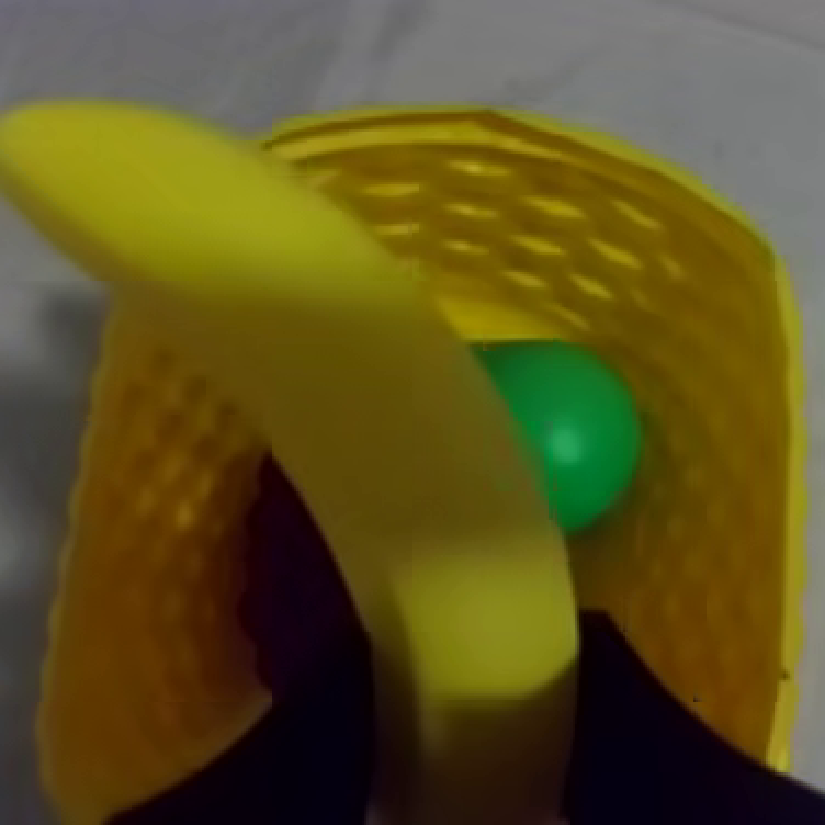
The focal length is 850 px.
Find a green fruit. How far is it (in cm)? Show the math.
Pixel: (578, 428)
Edge pixels: (538, 341), (616, 504)
Span in the image = √((616 - 538)² + (504 - 341)²) = 181 px
Actual span ≈ 6.1 cm
Distance from the camera = focal length · actual span / span in the image = 850 · 6.1 / 181 = 28.6 cm
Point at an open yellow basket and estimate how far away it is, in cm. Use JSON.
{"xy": [685, 310], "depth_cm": 27.8}
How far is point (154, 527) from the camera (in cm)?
24.2
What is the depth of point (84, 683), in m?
0.20
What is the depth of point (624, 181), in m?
0.26
